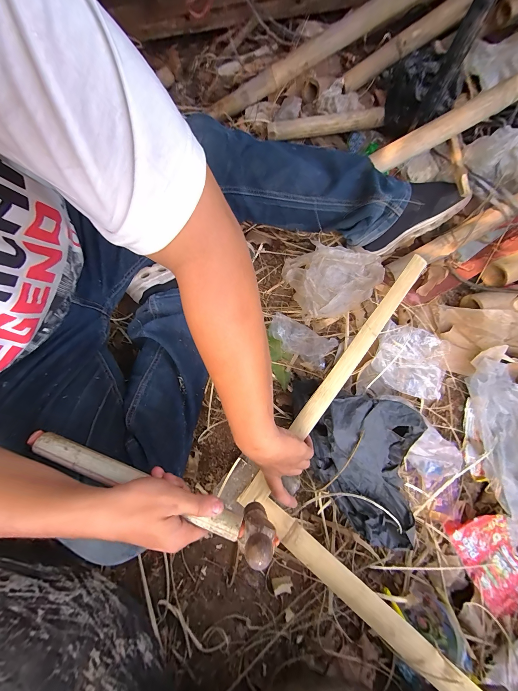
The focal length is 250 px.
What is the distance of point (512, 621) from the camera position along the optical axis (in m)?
0.411

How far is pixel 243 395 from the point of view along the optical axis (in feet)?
0.825

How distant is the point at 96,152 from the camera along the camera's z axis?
139 mm

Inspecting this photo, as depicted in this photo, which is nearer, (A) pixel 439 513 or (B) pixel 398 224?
(A) pixel 439 513

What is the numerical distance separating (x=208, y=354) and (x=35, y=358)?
0.297 meters

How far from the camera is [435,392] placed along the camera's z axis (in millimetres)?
478

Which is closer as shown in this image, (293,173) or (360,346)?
(360,346)

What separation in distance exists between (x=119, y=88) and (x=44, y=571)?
0.499 meters

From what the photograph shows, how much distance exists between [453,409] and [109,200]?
0.653 meters

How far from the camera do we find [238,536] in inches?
10.39

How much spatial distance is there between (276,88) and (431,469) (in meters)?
0.936

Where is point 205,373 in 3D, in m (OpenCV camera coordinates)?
(-0.100, 0.052, 0.473)

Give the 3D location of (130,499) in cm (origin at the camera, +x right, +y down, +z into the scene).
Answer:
(-12.2, 14.7, 24.0)

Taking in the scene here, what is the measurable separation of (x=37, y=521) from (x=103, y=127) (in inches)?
11.97

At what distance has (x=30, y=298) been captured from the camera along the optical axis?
24.6cm

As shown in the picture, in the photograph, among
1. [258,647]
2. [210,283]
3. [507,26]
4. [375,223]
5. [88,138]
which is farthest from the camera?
[507,26]

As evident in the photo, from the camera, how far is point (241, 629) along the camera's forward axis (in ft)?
1.246

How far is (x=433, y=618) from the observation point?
1.217 feet

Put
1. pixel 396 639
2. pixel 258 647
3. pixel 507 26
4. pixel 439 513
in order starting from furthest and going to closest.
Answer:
pixel 507 26 > pixel 439 513 > pixel 258 647 > pixel 396 639

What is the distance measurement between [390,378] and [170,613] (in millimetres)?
522

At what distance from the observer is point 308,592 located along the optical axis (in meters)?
0.399

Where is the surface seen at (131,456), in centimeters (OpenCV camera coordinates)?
(-16.6, 14.4, 32.8)
